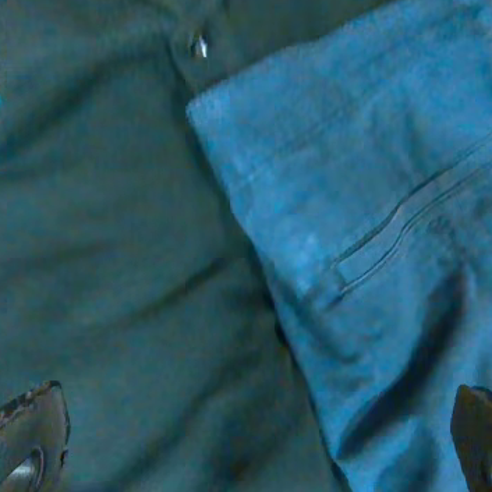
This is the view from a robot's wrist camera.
How much approach distance remains between the fingertips and the dark garment at column 43, row 261? Roughly is fine.
3 inches.

Euclidean distance, fingertips → the blue garment at column 467, row 264? Roughly is fine.
6 inches.

In this wrist-cam shot, is the dark garment at column 43, row 261 right of the fingers? Write 1 for yes and 0 for no.
0

